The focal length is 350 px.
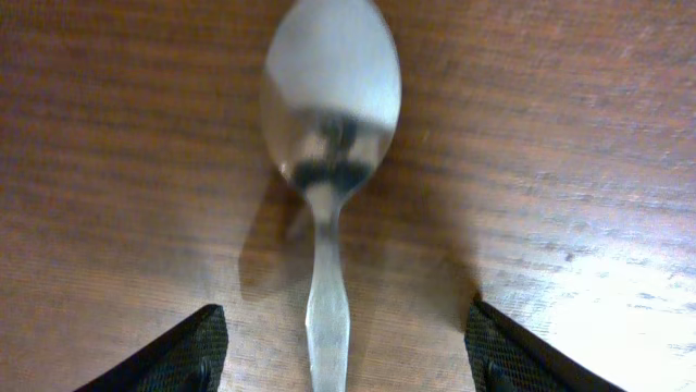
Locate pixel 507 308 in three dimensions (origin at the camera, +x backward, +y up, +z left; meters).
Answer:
(-0.093, -0.030, -0.042)

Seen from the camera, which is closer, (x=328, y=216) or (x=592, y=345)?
(x=328, y=216)

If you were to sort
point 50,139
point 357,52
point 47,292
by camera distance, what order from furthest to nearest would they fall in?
point 47,292 > point 50,139 > point 357,52

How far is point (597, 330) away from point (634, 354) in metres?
0.013

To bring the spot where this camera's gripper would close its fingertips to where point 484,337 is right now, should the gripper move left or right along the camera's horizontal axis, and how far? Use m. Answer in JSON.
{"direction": "right", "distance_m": 0.033}

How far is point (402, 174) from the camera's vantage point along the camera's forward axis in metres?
0.083

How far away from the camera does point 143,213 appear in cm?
9.6

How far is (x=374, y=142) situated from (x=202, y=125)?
44mm

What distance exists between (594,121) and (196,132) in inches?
3.52

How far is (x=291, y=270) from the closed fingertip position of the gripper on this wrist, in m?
0.020

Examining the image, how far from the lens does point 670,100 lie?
71mm

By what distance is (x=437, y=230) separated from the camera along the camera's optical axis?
0.087 m

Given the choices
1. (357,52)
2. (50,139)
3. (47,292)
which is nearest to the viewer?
(357,52)

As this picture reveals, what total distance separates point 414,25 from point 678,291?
9.0 centimetres

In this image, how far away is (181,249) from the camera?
0.324 feet

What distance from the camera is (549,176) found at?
0.079 meters

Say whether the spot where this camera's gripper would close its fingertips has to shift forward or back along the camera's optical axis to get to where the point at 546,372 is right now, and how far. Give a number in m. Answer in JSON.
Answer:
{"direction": "back", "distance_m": 0.036}

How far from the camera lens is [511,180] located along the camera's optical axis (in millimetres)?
80

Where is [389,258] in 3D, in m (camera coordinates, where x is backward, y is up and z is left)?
(-0.092, -0.016, -0.010)

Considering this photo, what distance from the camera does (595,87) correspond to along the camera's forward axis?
7.1 cm

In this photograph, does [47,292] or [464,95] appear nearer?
[464,95]

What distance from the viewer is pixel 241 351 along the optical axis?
0.111 meters

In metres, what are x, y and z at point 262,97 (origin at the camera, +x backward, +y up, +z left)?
(-0.071, 0.020, 0.018)

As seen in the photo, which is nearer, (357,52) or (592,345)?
(357,52)

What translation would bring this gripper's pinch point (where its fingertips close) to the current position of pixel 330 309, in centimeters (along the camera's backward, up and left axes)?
(1.2, 0.7, 0.4)

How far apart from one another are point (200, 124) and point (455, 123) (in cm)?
5.9
